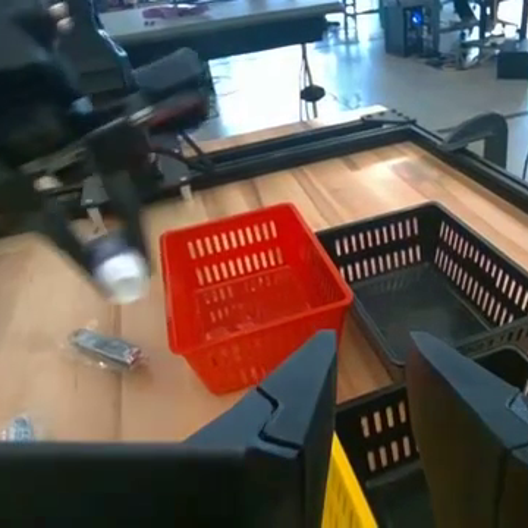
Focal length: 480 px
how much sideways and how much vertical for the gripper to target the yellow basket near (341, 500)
0.9 cm left and 10.9 cm down
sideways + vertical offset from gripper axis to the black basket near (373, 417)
0.8 cm right and 10.0 cm down
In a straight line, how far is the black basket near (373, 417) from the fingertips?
~14.3 cm
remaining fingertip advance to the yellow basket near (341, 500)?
~5.8 cm
